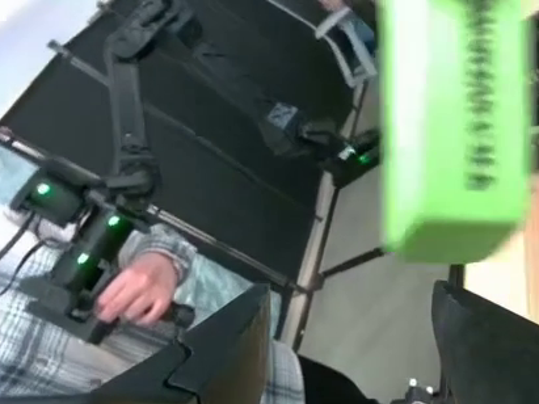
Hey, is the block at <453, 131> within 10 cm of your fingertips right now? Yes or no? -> yes
